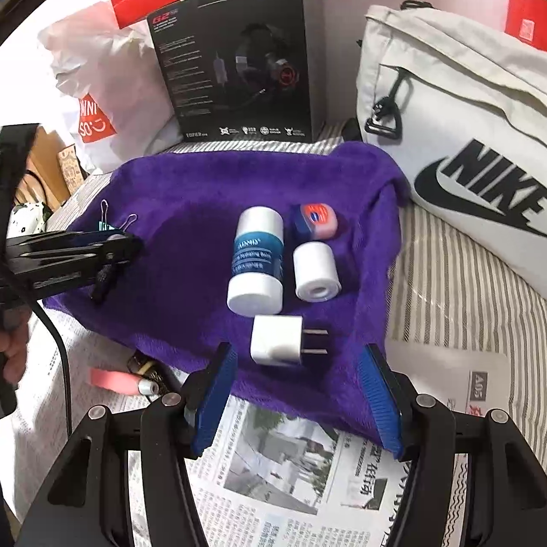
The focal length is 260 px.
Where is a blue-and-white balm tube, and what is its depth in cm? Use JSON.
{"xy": [256, 291], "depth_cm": 15.5}
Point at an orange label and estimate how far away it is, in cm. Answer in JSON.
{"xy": [96, 126], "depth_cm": 24.6}
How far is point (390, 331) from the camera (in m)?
0.173
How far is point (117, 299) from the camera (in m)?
0.200
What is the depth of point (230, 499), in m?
0.118
